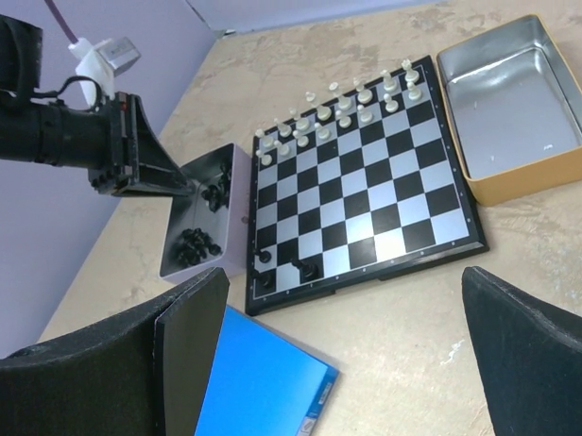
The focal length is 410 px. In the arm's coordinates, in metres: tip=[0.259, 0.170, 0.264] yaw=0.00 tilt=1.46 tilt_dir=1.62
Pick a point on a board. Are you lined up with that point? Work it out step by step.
Board: at (364, 208)
Where the gripper would land, going straight down: (488, 391)
Error right in the image ≈ -0.096 m
Error up in the image ≈ 0.202 m
Image right, in the arm's axes = (cos(yaw), sin(yaw)) = (cos(0.00), sin(0.00)) = (1.000, 0.000)
Image up, in the arm's axes = (-sin(yaw), cos(yaw)) = (0.000, 1.000)
Move = error right × image right + error up × image up = -0.096 × (1.000, 0.000) + 0.202 × (0.000, 1.000) = (-0.096, 0.202) m
New position = tip + move = (0.259, 0.170) + (-0.096, 0.202) = (0.163, 0.372) m
Distance to move = √((-0.096)² + 0.202²) = 0.224 m
Lined up (within 0.02 m)? 0.224 ≥ 0.02, so no
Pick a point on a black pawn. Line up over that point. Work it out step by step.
Black pawn: at (264, 277)
Where the gripper would land, going straight down: (488, 391)
Error right in the image ≈ -0.228 m
Error up in the image ≈ 0.144 m
Image right, in the arm's axes = (cos(yaw), sin(yaw)) = (cos(0.00), sin(0.00)) = (1.000, 0.000)
Image up, in the arm's axes = (-sin(yaw), cos(yaw)) = (0.000, 1.000)
Move = error right × image right + error up × image up = -0.228 × (1.000, 0.000) + 0.144 × (0.000, 1.000) = (-0.228, 0.144) m
New position = tip + move = (0.259, 0.170) + (-0.228, 0.144) = (0.031, 0.314) m
Distance to move = √((-0.228)² + 0.144²) = 0.270 m
Lined up to begin with (within 0.02 m)? 0.270 ≥ 0.02, so no
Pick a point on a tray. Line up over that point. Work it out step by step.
Tray: at (516, 104)
Where the gripper would land, going straight down: (488, 391)
Error right in the image ≈ 0.085 m
Error up in the image ≈ 0.288 m
Image right, in the arm's axes = (cos(yaw), sin(yaw)) = (cos(0.00), sin(0.00)) = (1.000, 0.000)
Image up, in the arm's axes = (-sin(yaw), cos(yaw)) = (0.000, 1.000)
Move = error right × image right + error up × image up = 0.085 × (1.000, 0.000) + 0.288 × (0.000, 1.000) = (0.085, 0.288) m
New position = tip + move = (0.259, 0.170) + (0.085, 0.288) = (0.344, 0.458) m
Distance to move = √(0.085² + 0.288²) = 0.300 m
Lined up to begin with (within 0.02 m)? 0.300 ≥ 0.02, so no
